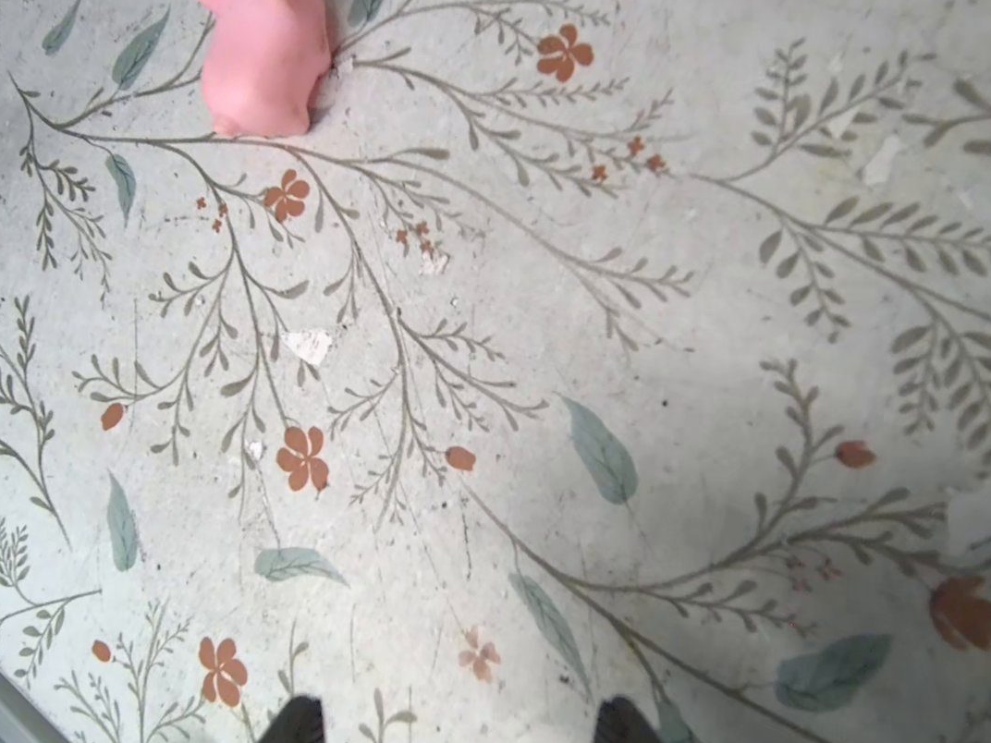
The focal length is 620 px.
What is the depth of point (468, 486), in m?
0.158
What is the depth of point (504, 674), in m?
0.150
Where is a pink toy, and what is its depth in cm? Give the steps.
Pixel: (266, 64)
Endpoints: (206, 59), (330, 49)
Apparent span = sqrt((330 - 206)**2 + (59 - 49)**2) = 124 px
True span ~ 3.4 cm
Depth = focal length * true span / apparent span = 620 * 3.4 / 124 = 17.0 cm
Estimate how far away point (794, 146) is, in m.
0.136
